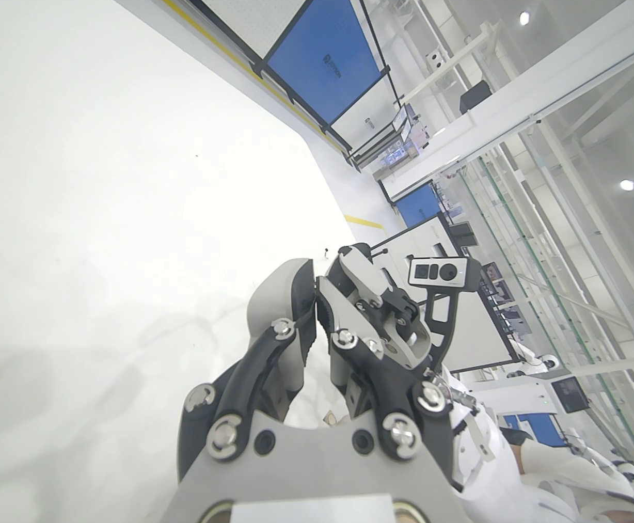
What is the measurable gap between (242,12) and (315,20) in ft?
1.57

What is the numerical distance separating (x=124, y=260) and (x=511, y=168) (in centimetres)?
471.6

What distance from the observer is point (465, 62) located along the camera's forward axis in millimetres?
3438

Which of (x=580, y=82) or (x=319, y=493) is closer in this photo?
(x=319, y=493)

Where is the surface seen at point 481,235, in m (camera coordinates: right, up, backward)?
(2.705, 0.422, -3.893)

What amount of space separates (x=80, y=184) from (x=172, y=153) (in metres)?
0.11

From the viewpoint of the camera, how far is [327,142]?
2.51 meters

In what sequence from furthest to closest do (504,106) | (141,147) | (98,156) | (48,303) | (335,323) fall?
(504,106) → (141,147) → (98,156) → (48,303) → (335,323)

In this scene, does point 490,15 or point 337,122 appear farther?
point 490,15

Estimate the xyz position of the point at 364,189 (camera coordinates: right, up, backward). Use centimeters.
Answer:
(56.7, 87.2, -282.6)

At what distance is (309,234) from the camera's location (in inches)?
16.95

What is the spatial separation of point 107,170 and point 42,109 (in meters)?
0.05

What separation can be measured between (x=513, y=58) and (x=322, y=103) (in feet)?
9.92

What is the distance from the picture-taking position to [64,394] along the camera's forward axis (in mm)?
122

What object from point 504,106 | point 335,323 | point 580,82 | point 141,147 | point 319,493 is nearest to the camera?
point 319,493

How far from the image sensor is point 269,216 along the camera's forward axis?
357 millimetres

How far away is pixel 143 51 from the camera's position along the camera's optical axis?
0.28 meters

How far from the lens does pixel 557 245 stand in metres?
3.58

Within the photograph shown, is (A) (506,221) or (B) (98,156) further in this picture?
(A) (506,221)

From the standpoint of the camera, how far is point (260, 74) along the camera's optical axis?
174.0cm

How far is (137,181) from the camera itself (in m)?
0.21

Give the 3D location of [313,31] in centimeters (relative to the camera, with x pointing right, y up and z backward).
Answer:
(-3.0, 157.3, -161.7)

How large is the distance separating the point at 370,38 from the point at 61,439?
8.705ft
